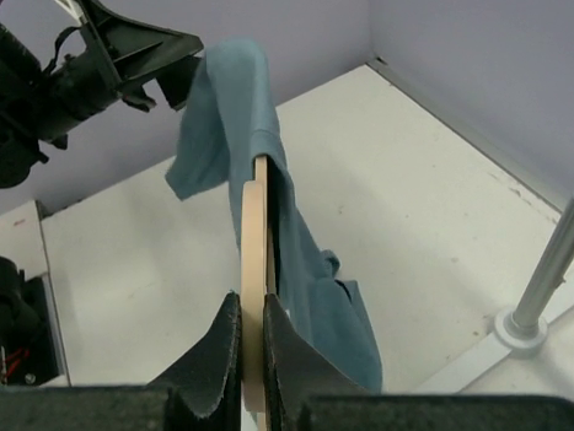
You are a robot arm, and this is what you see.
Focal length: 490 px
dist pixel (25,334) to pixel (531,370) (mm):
663
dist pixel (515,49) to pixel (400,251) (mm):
316
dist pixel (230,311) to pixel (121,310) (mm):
638
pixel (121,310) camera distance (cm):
70.6
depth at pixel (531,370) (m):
0.551
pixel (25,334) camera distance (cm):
66.5
